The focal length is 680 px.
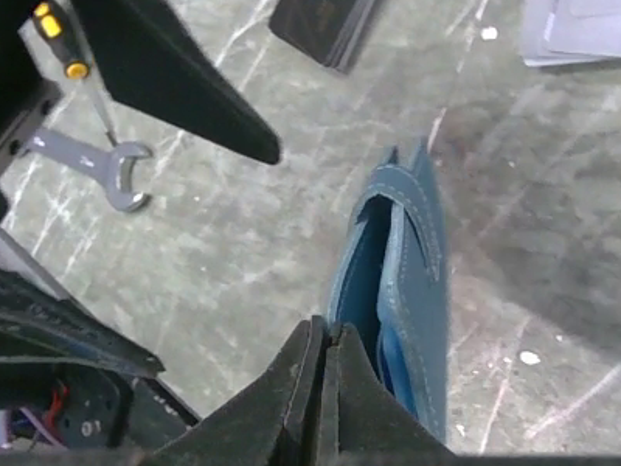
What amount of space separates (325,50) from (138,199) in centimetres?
18.0

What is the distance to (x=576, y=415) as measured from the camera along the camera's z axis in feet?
0.843

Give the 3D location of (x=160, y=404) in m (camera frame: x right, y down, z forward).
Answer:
(-0.095, 0.110, 0.435)

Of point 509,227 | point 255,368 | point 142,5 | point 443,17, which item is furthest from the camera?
point 255,368

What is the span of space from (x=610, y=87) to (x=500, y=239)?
75 mm

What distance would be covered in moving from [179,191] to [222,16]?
0.113 m

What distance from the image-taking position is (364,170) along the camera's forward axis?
1.114 ft

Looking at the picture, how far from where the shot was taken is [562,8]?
260 millimetres

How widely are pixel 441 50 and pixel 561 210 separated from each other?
0.097m

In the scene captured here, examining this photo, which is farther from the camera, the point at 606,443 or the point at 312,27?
the point at 312,27

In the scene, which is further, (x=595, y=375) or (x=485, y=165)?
(x=485, y=165)

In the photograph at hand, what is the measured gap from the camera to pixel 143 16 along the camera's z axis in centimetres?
22.4

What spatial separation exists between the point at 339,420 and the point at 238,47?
35.5 centimetres

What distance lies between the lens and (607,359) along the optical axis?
0.251 m

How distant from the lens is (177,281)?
17.12 inches

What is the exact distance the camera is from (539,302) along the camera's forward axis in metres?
0.271

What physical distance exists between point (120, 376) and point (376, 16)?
0.290m

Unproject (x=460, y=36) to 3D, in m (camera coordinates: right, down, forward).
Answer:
(0.069, -0.090, 0.308)

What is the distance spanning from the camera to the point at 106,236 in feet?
1.619

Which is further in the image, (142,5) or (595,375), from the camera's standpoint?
(595,375)

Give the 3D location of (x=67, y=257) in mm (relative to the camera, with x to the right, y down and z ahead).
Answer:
(-186, 19, 530)

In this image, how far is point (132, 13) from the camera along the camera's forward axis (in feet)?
0.733

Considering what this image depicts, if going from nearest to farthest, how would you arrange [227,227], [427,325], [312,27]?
1. [427,325]
2. [312,27]
3. [227,227]
